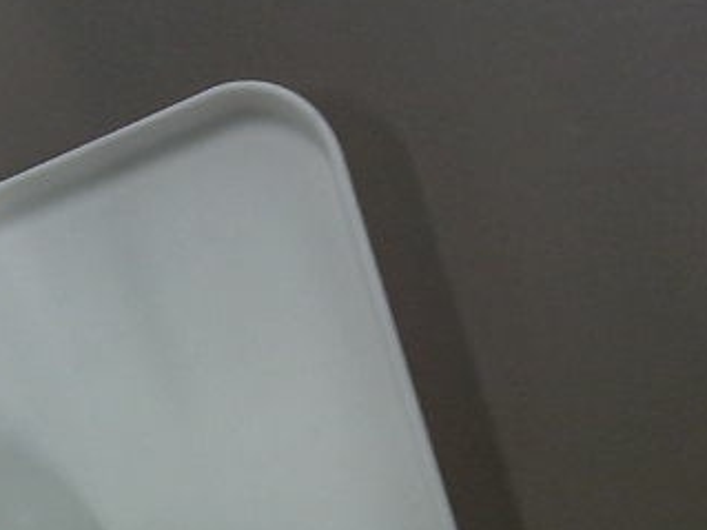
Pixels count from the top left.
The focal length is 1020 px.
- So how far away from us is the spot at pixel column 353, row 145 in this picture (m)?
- That's 0.323 metres.
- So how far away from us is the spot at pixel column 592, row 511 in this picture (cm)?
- Close to 29.4 centimetres.
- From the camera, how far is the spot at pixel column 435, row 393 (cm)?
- Looks like 31.1 centimetres.
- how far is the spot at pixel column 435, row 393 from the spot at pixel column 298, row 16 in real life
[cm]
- My estimate is 12.7 centimetres.
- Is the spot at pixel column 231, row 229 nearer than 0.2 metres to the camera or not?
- No.
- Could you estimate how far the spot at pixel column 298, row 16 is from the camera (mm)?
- Estimated at 330 millimetres.
